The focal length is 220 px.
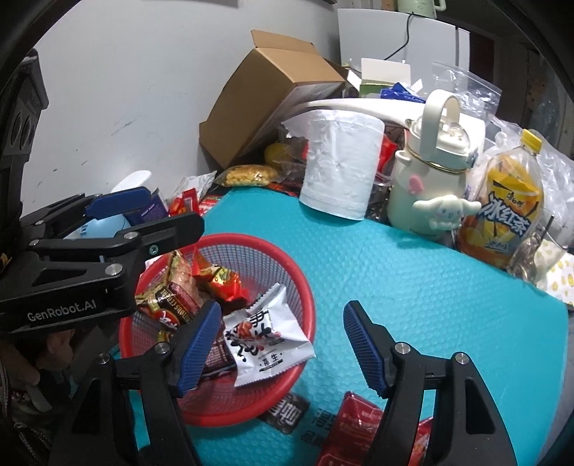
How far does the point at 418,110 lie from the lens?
215 mm

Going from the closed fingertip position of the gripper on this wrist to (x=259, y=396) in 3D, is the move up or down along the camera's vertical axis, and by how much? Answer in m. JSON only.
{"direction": "down", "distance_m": 0.067}

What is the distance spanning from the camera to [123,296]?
0.063 m

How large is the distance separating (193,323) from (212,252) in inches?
5.65

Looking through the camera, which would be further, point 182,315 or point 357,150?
point 357,150

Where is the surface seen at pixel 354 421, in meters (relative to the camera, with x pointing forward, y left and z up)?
(0.108, -0.049, -0.119)

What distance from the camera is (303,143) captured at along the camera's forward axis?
0.322 meters

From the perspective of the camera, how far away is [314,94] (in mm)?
320

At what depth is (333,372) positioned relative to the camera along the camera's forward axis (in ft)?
0.559

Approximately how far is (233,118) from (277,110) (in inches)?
3.04

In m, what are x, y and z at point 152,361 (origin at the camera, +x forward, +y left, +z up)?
(0.063, 0.048, -0.043)

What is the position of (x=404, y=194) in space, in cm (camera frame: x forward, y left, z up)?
(22.4, -14.2, 5.9)

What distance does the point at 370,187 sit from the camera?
0.250 metres

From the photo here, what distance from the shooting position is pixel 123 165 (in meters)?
0.274

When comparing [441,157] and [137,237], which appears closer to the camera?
[137,237]

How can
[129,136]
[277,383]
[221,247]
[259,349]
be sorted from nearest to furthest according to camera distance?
[277,383]
[259,349]
[221,247]
[129,136]

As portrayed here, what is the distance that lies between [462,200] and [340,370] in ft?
0.722

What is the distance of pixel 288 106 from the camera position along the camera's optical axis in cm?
30.1

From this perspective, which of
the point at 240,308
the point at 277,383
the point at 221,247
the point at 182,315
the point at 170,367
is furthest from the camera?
the point at 221,247

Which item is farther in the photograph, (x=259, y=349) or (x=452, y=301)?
(x=452, y=301)

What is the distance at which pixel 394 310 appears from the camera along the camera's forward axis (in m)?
0.193

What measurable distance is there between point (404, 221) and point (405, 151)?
3.43 inches

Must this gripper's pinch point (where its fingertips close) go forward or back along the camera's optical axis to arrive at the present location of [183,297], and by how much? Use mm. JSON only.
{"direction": "forward", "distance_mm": 49}

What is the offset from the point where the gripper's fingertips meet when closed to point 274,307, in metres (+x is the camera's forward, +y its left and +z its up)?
(0.018, 0.006, -0.007)

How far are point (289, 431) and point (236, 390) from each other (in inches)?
2.31

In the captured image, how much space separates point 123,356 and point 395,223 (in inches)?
13.15

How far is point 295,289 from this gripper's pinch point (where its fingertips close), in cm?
5.2
